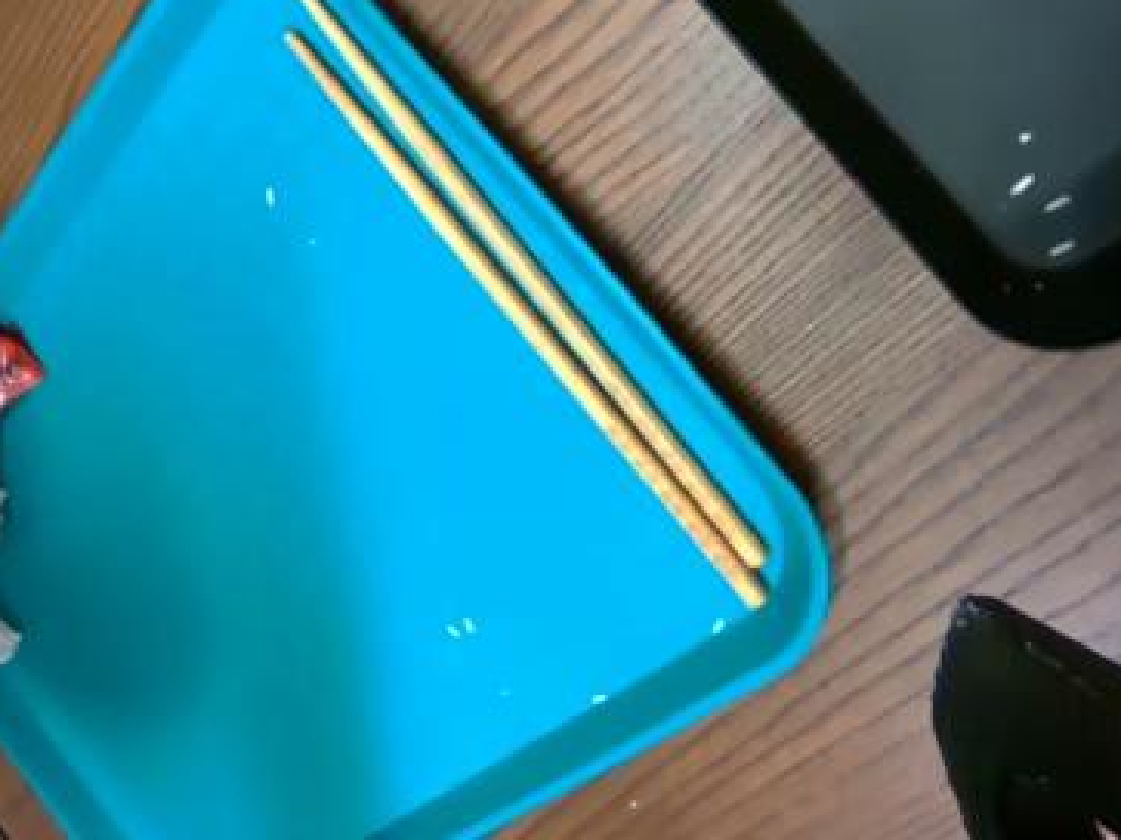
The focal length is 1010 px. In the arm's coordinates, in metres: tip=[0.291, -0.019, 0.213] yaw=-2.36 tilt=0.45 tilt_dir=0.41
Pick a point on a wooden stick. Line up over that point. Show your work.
Wooden stick: at (424, 146)
Where the gripper would land: (776, 211)
Gap right in the picture: about -0.112 m
Gap up in the picture: about 0.012 m
Picture right, in the arm's axes = (cos(yaw), sin(yaw)) = (cos(-2.36), sin(-2.36)) = (-0.710, -0.704)
Picture up, in the arm's axes = (-sin(yaw), cos(yaw)) = (0.704, -0.710)
Move = gap right * picture right + gap up * picture up = -0.112 * (-0.710, -0.704) + 0.012 * (0.704, -0.710) = (0.088, 0.070) m
Goal = tip + move = (0.291, -0.019) + (0.088, 0.070) = (0.379, 0.051) m
Length of the move = sqrt(0.088^2 + 0.070^2) = 0.112 m
Lined up already (within 0.02 m)? 0.112 >= 0.02, so no
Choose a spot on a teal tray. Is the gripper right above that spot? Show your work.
Teal tray: at (350, 582)
Where the gripper would land: (776, 211)
Gap right in the picture: about -0.147 m
Gap up in the picture: about -0.161 m
Picture right, in the arm's axes = (cos(yaw), sin(yaw)) = (cos(-2.36), sin(-2.36)) = (-0.710, -0.704)
Picture up, in the arm's axes = (-sin(yaw), cos(yaw)) = (0.704, -0.710)
Move = gap right * picture right + gap up * picture up = -0.147 * (-0.710, -0.704) + (-0.161) * (0.704, -0.710) = (-0.009, 0.218) m
Goal = tip + move = (0.291, -0.019) + (-0.009, 0.218) = (0.282, 0.199) m
Length of the move = sqrt((-0.009)^2 + 0.218^2) = 0.218 m
Lined up (within 0.02 m)? 0.218 >= 0.02, so no
